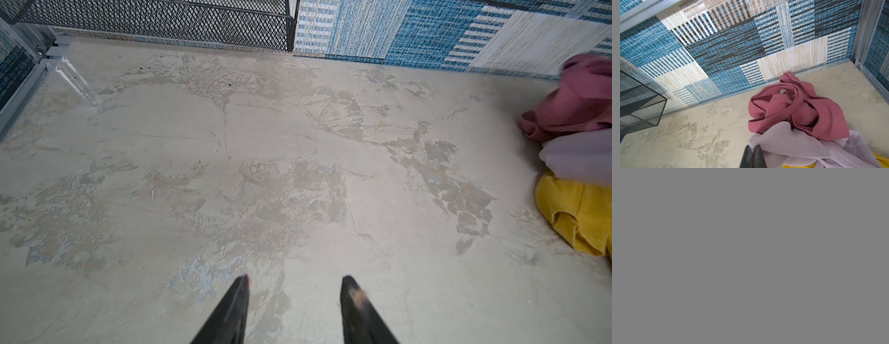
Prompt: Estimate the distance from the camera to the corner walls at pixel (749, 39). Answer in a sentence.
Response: In camera coordinates, the corner walls at pixel (749, 39) have a depth of 42.1 cm.

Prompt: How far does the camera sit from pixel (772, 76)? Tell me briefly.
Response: In camera coordinates, pixel (772, 76) has a depth of 54.4 cm.

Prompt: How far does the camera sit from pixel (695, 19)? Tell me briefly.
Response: The z-distance from the camera to pixel (695, 19) is 36.6 cm.

